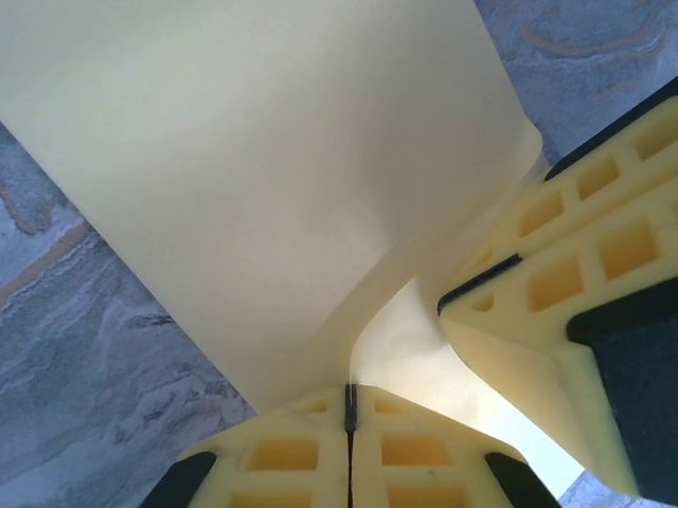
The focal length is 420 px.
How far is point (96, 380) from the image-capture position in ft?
0.251

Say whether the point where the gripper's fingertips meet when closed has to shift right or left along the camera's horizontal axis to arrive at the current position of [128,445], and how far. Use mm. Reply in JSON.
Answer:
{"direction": "left", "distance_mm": 43}

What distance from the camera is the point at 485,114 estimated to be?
100 millimetres

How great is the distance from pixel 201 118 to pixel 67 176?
0.025 m

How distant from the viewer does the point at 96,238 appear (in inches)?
2.92

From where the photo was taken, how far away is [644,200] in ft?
0.201

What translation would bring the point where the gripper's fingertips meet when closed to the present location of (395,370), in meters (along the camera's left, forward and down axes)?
(-0.011, 0.005, -0.008)

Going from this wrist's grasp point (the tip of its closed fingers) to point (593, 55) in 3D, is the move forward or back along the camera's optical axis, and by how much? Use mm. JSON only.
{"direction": "forward", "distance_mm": 18}

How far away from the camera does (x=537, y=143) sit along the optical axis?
0.107 m

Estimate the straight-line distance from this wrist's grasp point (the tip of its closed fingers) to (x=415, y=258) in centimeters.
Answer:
3.8

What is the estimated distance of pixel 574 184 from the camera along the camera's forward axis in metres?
0.079

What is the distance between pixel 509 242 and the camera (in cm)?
8.5

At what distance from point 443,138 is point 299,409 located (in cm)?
6.7

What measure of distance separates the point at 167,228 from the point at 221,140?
0.020m

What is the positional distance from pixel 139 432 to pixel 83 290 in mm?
30

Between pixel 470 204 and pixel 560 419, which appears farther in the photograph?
pixel 470 204

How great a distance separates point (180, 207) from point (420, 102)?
5.7 centimetres

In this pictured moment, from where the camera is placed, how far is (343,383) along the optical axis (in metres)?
0.095

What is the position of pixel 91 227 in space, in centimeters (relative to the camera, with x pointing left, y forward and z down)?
(4.5, 7.3, -0.5)

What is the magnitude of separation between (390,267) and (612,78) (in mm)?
84

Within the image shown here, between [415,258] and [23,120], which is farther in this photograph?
[415,258]

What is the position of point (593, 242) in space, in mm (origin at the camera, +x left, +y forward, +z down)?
(-38, 63, -2)

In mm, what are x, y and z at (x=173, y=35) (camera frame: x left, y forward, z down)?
(31, 75, -40)

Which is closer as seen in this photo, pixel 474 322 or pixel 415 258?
pixel 474 322

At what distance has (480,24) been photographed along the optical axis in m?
0.097
